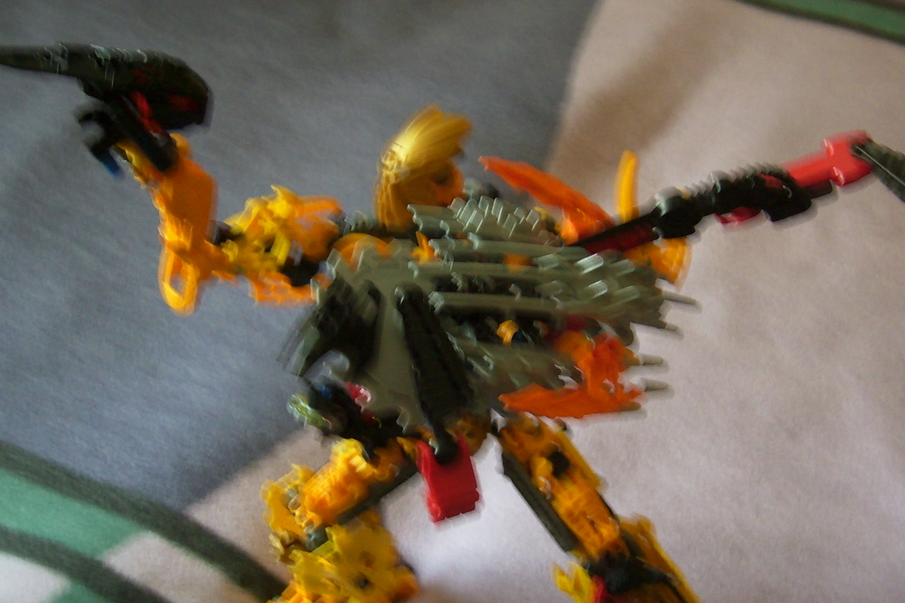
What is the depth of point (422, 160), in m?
0.446
